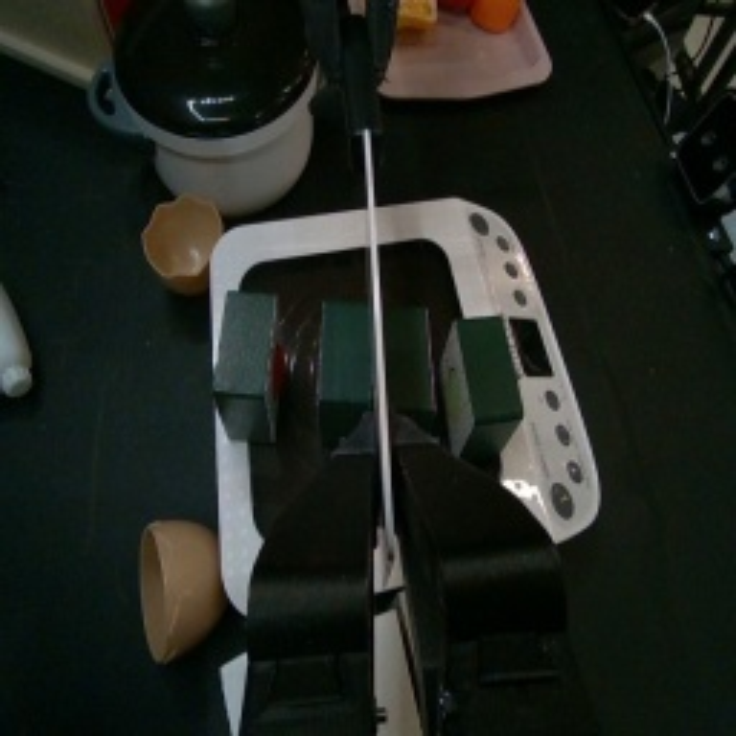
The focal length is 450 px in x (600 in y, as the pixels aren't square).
1. How far back from the lens is the spot at pixel 470,613?
approx. 7.1 cm
2. Measure how far the spot at pixel 470,613 and the spot at pixel 484,596 are from each other.
approx. 0.3 cm
3. Please tell me the depth of the spot at pixel 484,596 as seen from the camera.
approx. 7.1 cm
